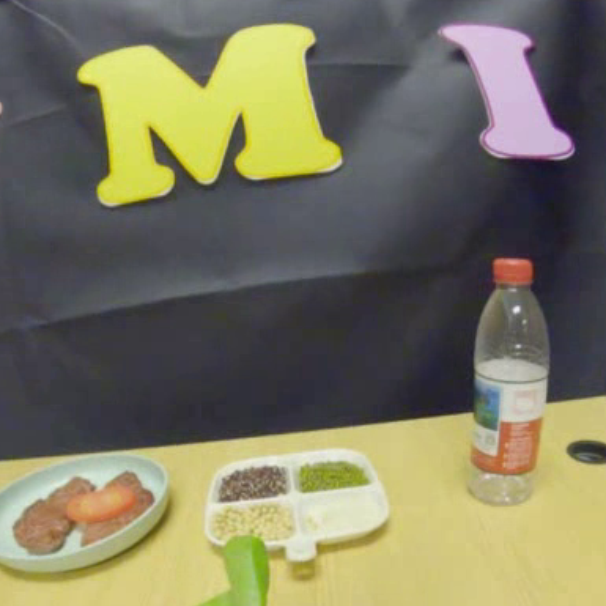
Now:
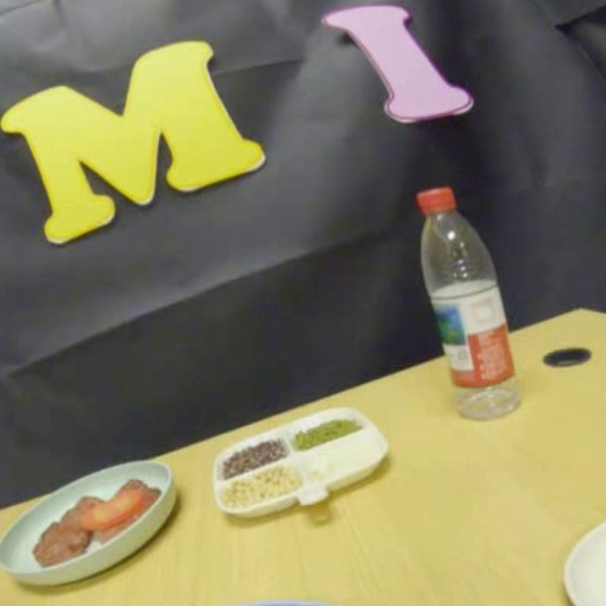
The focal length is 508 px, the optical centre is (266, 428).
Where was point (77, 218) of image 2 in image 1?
[134, 184]
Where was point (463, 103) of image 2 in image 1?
[563, 149]
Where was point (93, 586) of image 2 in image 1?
[65, 582]
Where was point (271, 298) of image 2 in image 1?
[314, 309]
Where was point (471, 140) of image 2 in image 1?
[561, 189]
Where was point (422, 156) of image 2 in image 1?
[506, 195]
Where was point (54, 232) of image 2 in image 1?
[107, 193]
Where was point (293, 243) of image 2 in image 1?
[352, 257]
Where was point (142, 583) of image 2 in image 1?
[114, 592]
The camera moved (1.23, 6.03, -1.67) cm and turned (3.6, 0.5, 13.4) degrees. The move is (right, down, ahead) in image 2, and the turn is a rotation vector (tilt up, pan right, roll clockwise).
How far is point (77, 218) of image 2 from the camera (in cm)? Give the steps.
Match in image 1: (134, 184)
Lens distortion: too large to triangulate
Depth ≈ 65.9 cm
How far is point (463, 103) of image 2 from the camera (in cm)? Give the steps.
Match in image 1: (563, 149)
Lens distortion: too large to triangulate
Depth ≈ 60.6 cm
